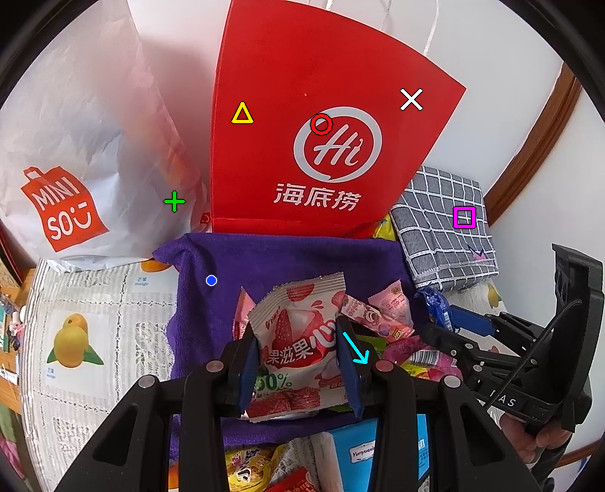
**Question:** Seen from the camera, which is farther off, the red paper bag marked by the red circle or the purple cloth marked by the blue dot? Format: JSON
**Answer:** {"result": "purple cloth"}

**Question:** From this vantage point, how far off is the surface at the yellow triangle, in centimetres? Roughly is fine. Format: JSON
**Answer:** {"result_cm": 15}

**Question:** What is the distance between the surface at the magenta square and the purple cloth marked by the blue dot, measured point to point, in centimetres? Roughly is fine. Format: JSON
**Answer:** {"result_cm": 50}

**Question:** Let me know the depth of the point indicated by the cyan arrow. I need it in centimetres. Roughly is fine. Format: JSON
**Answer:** {"result_cm": 8}

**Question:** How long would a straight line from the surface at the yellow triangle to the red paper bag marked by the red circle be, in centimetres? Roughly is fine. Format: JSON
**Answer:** {"result_cm": 7}

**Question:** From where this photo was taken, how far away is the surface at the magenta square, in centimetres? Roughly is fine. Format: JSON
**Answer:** {"result_cm": 40}

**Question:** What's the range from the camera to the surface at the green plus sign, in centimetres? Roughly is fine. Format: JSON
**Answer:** {"result_cm": 21}

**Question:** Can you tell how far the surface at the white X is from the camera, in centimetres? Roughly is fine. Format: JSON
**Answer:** {"result_cm": 15}

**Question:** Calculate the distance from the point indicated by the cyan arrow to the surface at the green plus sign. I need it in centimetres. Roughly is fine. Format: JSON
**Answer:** {"result_cm": 22}

